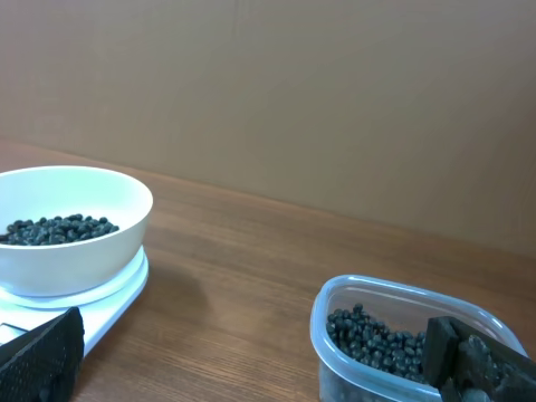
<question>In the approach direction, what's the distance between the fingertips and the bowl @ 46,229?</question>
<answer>around 9.4 inches</answer>
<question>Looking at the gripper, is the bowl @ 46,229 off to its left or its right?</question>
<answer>left</answer>
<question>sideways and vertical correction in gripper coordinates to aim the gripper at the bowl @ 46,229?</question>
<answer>8.4 inches to the left, then 4.0 inches down</answer>
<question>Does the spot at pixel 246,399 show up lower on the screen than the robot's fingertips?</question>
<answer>yes</answer>
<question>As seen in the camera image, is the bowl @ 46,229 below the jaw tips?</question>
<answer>no</answer>
